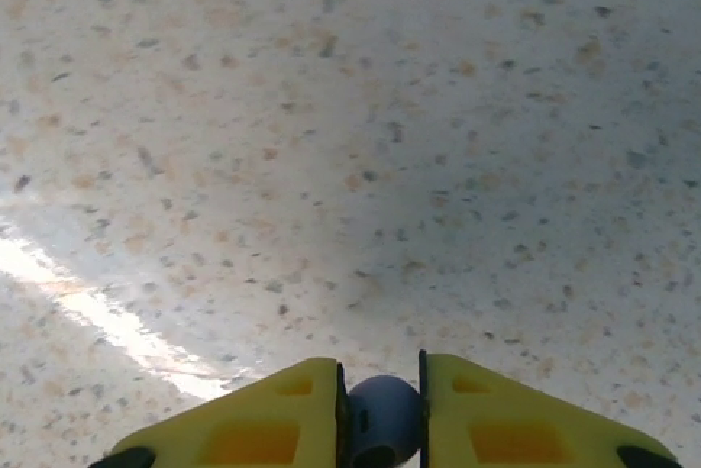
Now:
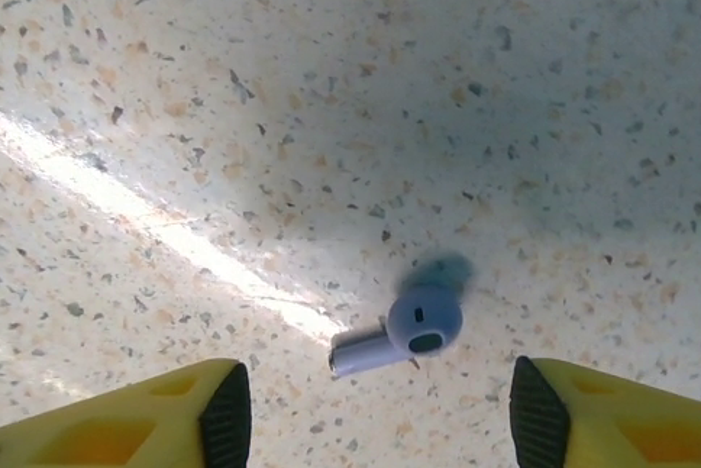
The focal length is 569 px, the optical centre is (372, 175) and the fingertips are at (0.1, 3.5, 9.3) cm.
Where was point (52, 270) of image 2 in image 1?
out of view
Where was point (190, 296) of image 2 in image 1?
[83, 367]
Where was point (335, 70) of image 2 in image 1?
[239, 152]
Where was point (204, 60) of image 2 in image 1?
[115, 136]
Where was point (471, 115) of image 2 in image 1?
[364, 199]
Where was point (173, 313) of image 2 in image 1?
[62, 386]
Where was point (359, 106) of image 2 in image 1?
[261, 186]
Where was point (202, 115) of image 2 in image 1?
[108, 188]
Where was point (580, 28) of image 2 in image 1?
[461, 127]
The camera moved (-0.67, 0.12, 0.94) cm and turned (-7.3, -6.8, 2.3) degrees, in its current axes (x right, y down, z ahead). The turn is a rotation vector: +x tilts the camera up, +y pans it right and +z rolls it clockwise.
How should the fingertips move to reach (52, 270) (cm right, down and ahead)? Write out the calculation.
Match in image 1: out of view, so can't triangulate
Depth ~ 12.5 cm
Right of the camera = (x - centre x) * depth / focal length = (52 - 372) * 12.5 / 569 = -7.0 cm
Down from the camera = (y - centre y) * depth / focal length = (270 - 175) * 12.5 / 569 = 2.1 cm
Offset = (right, down, depth) - fingertips = (-7.0, 2.1, 12.5) - (0.1, 3.5, 9.3) = (-7.1, -1.4, 3.2) cm
Between the fingers? no
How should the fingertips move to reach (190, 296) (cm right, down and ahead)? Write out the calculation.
Match in image 1: (83, 367)
Lens distortion: small, but the point shifts too little to triangulate reliably
Depth ~ 12.6 cm
Right of the camera = (x - centre x) * depth / focal length = (190 - 372) * 12.6 / 569 = -4.0 cm
Down from the camera = (y - centre y) * depth / focal length = (296 - 175) * 12.6 / 569 = 2.7 cm
Offset = (right, down, depth) - fingertips = (-4.0, 2.7, 12.6) - (0.1, 3.5, 9.3) = (-4.1, -0.8, 3.3) cm
Between the fingers? no
